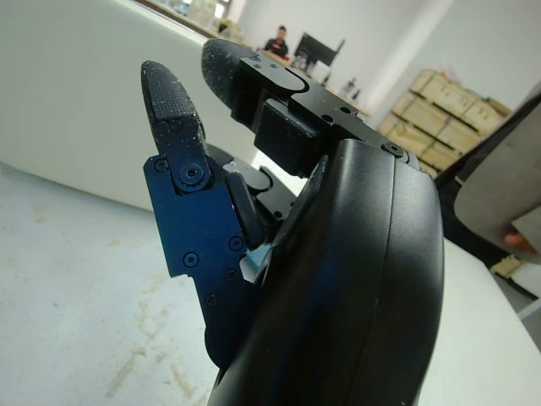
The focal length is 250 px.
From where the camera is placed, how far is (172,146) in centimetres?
7.1
